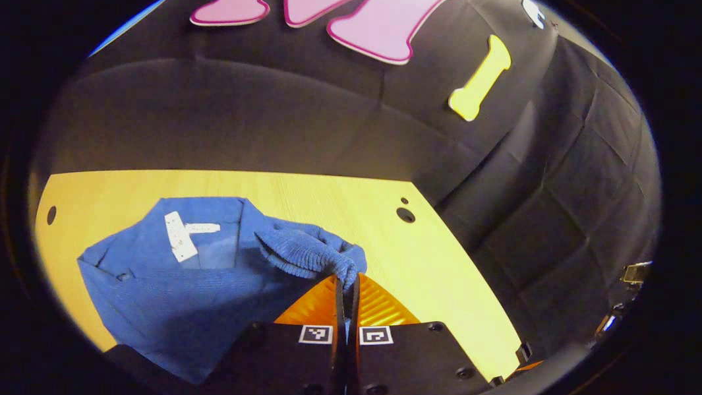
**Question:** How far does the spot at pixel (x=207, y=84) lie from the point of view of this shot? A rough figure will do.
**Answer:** 0.19 metres

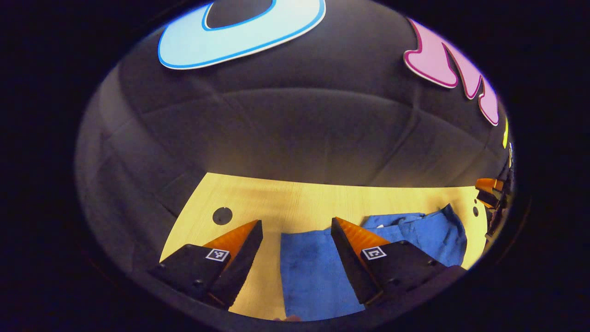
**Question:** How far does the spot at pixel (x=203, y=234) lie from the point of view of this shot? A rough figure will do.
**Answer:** 0.30 metres

